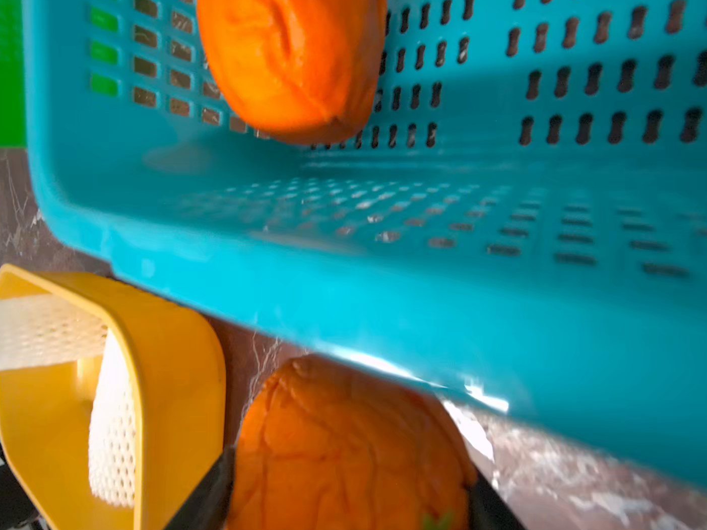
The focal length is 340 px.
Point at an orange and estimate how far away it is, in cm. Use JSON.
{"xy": [292, 22], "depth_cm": 10.5}
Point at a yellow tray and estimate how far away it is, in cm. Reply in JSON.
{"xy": [167, 339], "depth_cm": 19.4}
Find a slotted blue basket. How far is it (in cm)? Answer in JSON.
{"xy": [611, 142], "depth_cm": 11.5}
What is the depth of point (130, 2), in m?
0.13
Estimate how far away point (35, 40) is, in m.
0.12
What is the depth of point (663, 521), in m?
0.11
